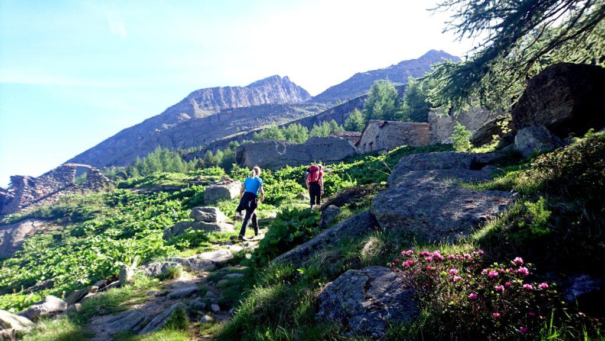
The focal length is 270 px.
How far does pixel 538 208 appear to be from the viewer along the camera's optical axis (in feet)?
8.96

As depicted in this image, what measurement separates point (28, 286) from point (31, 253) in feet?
23.1

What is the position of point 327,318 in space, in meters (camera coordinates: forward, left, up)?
(2.75, -0.26, -1.52)

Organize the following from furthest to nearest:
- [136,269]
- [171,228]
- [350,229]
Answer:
[171,228] → [136,269] → [350,229]

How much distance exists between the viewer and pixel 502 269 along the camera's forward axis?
2.14m

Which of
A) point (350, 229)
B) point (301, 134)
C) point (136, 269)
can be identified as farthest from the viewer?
point (301, 134)

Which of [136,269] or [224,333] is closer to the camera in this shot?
[224,333]

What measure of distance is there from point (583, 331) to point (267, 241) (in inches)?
187

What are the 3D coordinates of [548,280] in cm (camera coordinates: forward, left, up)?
(219, -201, -90)

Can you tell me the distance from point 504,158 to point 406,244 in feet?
18.0

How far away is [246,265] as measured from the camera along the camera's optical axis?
5684 millimetres

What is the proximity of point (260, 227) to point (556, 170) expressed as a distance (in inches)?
338

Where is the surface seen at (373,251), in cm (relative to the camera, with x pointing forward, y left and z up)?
(371, -98, -112)

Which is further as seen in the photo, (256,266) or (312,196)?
(312,196)

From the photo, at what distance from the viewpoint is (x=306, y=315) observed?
2951 mm

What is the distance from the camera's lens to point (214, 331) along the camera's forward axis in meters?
3.56

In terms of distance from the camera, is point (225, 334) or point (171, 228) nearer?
point (225, 334)

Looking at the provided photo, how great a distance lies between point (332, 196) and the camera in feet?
31.3

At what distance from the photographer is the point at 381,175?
14.0 m

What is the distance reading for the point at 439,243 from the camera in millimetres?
3459

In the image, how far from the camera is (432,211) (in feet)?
13.4

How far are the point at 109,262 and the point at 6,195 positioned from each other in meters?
78.5

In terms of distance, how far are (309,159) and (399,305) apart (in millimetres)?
25501
